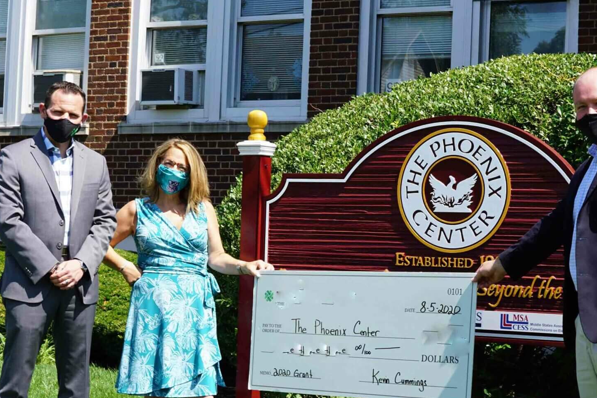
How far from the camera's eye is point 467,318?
4742mm

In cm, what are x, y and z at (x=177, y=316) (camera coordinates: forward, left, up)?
(513, 58, -57)

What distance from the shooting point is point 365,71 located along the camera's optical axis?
10.3 m

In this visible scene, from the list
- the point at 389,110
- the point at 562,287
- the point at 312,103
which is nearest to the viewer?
the point at 562,287

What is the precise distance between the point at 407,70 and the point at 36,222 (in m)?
5.72

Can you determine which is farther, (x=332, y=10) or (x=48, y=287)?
(x=332, y=10)

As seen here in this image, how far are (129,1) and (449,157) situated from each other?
7230 millimetres

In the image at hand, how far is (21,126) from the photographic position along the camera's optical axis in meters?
12.3

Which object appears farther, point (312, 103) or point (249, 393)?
point (312, 103)

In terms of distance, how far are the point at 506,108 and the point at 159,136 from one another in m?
5.79

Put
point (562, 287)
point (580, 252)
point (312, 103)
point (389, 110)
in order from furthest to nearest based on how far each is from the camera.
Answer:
point (312, 103) > point (389, 110) > point (562, 287) > point (580, 252)

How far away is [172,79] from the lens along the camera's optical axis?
36.8 feet

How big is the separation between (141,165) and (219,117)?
101 centimetres

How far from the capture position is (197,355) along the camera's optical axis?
5.16m

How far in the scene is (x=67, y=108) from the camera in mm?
5346

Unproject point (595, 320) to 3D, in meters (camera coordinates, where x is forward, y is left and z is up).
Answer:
(3.78, -1.08, -0.44)

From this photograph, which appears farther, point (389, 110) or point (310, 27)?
point (310, 27)

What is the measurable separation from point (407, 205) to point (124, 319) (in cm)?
432

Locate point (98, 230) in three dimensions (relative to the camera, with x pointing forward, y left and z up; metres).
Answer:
(5.45, 1.01, -0.16)

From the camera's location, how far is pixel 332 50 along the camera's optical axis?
10.5 m

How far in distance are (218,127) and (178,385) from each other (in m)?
6.09

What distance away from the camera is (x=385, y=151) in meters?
5.29

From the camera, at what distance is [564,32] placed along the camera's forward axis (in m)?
9.57
